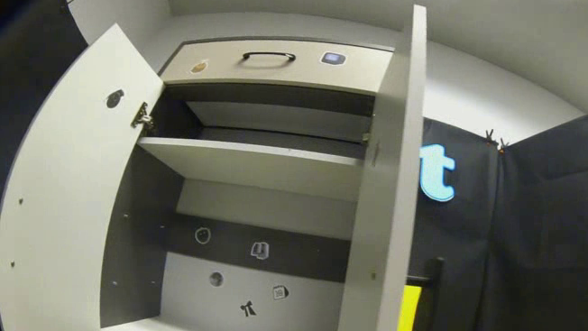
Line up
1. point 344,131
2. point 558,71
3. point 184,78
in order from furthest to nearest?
point 558,71
point 344,131
point 184,78

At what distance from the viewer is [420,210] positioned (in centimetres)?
97.8

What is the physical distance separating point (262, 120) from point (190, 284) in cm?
51.0

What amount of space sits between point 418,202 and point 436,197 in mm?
77

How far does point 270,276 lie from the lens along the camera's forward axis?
64.8 centimetres

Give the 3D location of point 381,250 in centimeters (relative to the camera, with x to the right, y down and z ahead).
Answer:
(6.1, 6.7, 18.8)

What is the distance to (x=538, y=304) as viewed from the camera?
0.595 meters

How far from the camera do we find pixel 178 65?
2.010ft

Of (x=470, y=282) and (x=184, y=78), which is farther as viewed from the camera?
(x=470, y=282)

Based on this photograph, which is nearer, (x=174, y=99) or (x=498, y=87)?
(x=174, y=99)

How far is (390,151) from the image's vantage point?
0.759ft

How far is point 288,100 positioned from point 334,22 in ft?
5.539

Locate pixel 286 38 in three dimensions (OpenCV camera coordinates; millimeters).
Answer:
(-35, -335, 613)

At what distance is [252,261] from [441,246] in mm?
699

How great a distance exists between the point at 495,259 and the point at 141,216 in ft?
3.964

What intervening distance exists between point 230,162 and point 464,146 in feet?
3.276

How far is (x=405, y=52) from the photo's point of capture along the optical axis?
0.274 metres

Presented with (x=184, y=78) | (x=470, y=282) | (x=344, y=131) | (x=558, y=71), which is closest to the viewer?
(x=184, y=78)

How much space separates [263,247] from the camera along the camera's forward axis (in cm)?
67.9

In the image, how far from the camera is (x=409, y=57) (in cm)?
24.3

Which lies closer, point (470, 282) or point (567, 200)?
point (567, 200)

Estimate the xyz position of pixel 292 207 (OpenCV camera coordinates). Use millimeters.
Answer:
(-4, 118, 711)

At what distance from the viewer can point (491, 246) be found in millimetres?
905
